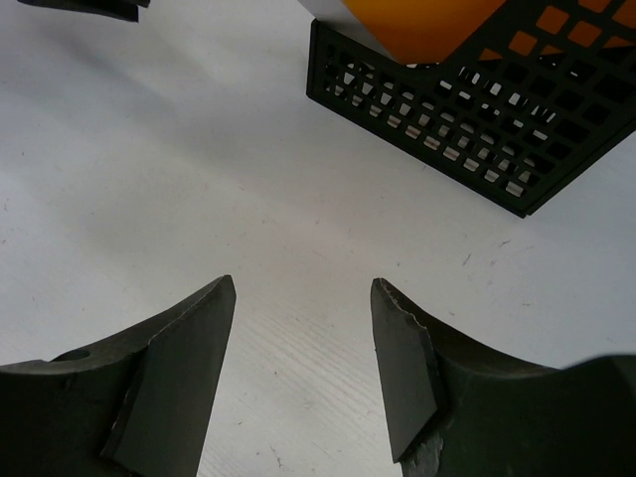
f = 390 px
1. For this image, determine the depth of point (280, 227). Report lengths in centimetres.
35.0 cm
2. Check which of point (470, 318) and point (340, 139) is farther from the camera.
Point (340, 139)
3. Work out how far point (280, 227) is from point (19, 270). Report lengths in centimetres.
21.7 cm
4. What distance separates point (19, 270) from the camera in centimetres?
31.4 cm
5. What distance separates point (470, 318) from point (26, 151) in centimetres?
43.0 cm
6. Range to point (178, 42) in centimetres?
43.0 cm
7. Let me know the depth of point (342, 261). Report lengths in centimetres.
34.2 cm
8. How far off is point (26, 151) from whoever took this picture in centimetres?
35.9 cm
